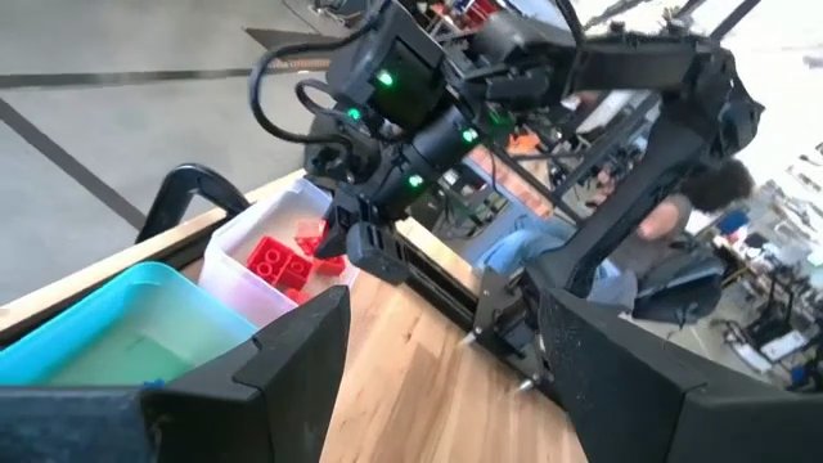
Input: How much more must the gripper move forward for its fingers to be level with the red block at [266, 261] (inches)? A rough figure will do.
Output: Approximately 11 inches
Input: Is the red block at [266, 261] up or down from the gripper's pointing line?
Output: Down
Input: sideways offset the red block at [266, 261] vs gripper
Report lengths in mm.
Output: 160 millimetres to the left
